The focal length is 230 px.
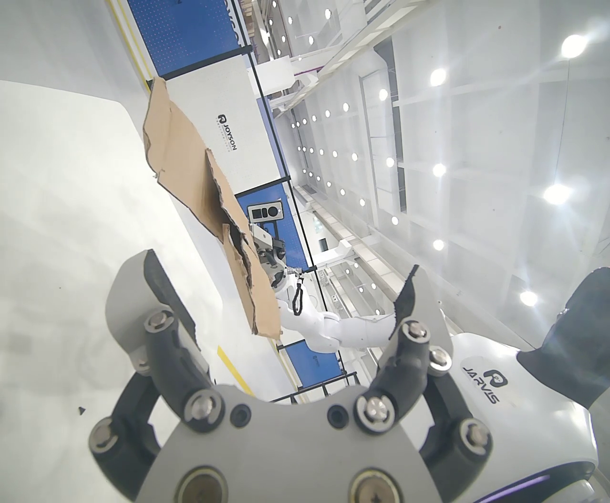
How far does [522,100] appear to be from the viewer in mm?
2868

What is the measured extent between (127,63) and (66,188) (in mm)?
2724

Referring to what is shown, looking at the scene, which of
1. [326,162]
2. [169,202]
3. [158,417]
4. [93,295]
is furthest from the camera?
[326,162]

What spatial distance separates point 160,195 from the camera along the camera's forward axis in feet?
1.736

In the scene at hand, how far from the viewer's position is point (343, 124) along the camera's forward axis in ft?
20.998

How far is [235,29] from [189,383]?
3.343 meters

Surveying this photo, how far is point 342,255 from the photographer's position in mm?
7150

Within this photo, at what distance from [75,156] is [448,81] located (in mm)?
4966

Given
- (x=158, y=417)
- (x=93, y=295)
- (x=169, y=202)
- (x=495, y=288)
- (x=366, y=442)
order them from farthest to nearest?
(x=495, y=288), (x=169, y=202), (x=158, y=417), (x=93, y=295), (x=366, y=442)

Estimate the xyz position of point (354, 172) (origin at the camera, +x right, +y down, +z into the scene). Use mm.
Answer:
(1425, -2307, 6730)

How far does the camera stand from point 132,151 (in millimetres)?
455

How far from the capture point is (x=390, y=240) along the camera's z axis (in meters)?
6.192

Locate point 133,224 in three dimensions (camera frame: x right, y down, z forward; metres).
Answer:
(-0.308, -0.049, 0.385)

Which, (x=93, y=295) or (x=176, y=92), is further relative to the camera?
(x=176, y=92)

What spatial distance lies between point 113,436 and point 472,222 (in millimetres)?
5059

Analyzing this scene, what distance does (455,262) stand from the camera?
15.275ft

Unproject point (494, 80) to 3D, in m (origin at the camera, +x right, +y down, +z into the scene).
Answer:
(2.617, -2.363, 3.052)

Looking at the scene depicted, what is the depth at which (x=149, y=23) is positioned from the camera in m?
2.067

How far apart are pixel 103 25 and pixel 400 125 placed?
4.945 m

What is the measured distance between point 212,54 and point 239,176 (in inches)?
51.41

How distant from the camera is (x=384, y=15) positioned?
3.488 metres

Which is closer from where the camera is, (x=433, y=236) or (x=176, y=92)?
(x=176, y=92)

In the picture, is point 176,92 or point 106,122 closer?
point 106,122
